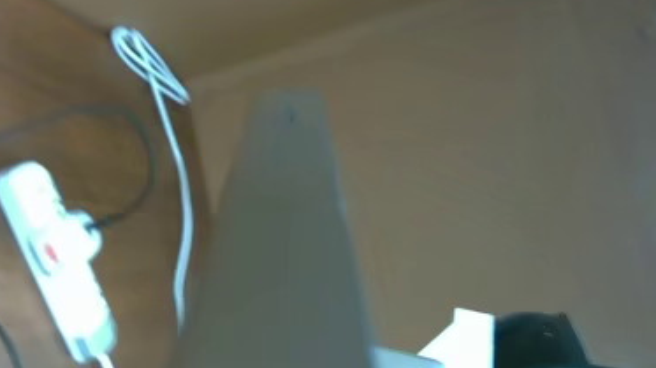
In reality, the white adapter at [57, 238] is 7.5 cm wide.
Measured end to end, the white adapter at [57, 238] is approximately 20.9 cm.
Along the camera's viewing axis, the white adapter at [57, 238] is 52.9 cm out.
